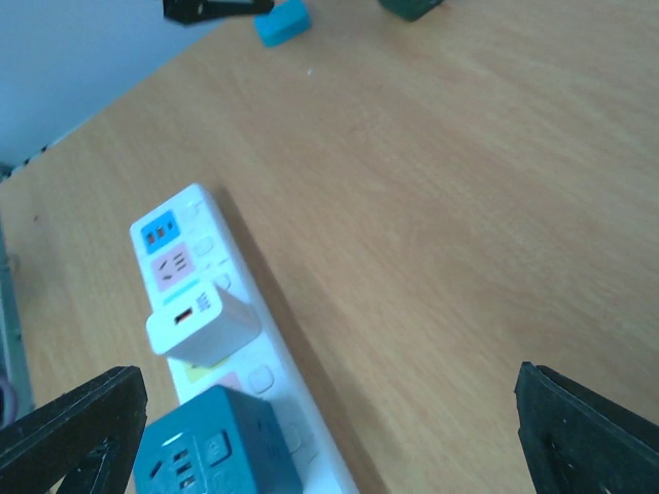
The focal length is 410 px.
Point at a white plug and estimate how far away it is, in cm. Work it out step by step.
Position in the image: (201, 321)
Edges: (158, 354), (243, 301)
Apparent size = sqrt((243 - 158)^2 + (354 - 301)^2) = 100 px
True size ≈ 6.1 cm
Depth = focal length * true size / apparent size = 410 * 6.1 / 100 = 25.0 cm
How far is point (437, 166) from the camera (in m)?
0.337
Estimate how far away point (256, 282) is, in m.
0.337
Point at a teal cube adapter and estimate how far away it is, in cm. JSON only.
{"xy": [211, 448], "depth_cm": 19.1}
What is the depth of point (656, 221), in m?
0.265
